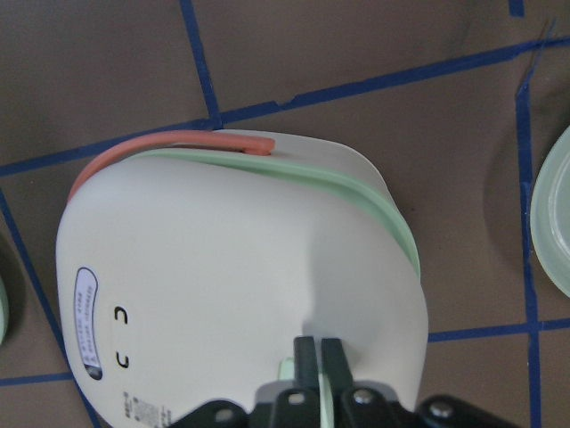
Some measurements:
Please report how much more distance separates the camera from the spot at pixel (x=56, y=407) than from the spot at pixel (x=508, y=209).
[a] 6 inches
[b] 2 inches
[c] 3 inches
[a] 6 inches
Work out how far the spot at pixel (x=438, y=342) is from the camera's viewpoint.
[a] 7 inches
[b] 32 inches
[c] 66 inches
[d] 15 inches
[d] 15 inches
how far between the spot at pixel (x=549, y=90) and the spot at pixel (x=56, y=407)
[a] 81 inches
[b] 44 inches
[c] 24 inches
[c] 24 inches
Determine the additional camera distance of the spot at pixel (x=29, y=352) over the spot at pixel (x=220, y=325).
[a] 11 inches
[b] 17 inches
[a] 11 inches
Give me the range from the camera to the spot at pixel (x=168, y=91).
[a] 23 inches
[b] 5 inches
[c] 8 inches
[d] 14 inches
[d] 14 inches
